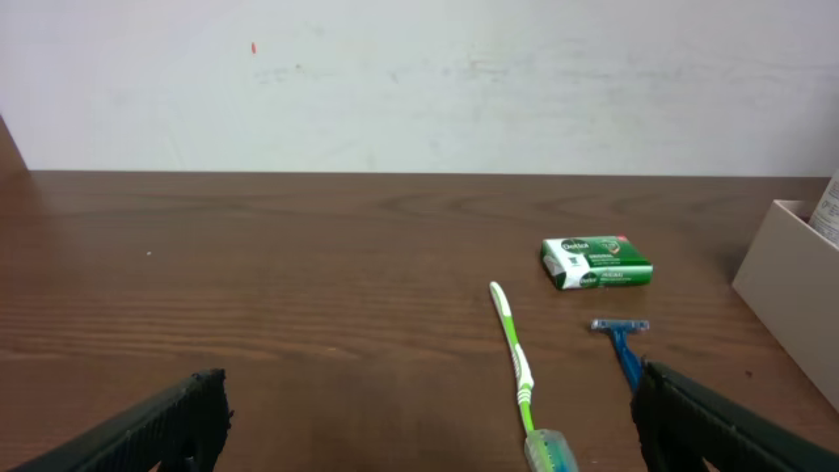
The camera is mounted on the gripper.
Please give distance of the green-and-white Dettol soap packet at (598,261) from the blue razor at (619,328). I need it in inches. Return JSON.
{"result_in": 2.7}
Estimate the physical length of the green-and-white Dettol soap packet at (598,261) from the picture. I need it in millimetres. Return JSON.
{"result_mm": 93}
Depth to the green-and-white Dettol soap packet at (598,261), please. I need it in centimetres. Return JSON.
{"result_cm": 38.5}
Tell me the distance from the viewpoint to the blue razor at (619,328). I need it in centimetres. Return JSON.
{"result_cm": 33.9}
